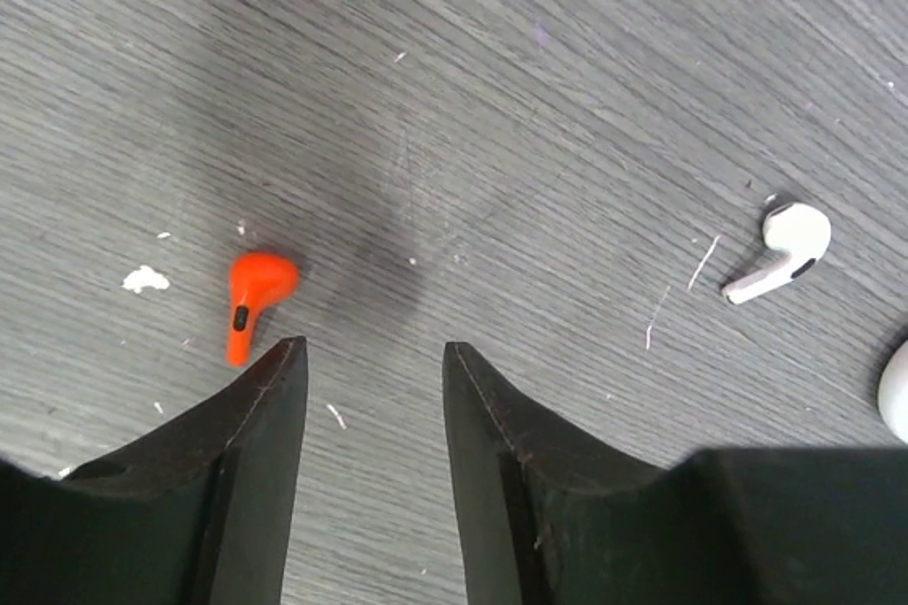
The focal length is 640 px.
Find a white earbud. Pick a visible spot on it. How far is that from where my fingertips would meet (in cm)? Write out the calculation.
Where the fingertips would meet: at (374, 354), depth ≈ 14.9 cm
White earbud: at (799, 231), depth ≈ 17.3 cm
Forward = object depth - fingertip depth = 17.3 - 14.9 = 2.4 cm
Right of the fingertips ≈ 11.7 cm
Down from the fingertips ≈ -3.1 cm
Total distance = sqrt(forward^2 + right^2 + down^2) = sqrt(2.4^2 + 11.7^2 + (-3.1)^2) = 12.3 cm
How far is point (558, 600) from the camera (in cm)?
6.0
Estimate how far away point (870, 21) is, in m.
0.161
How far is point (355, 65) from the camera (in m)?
0.145
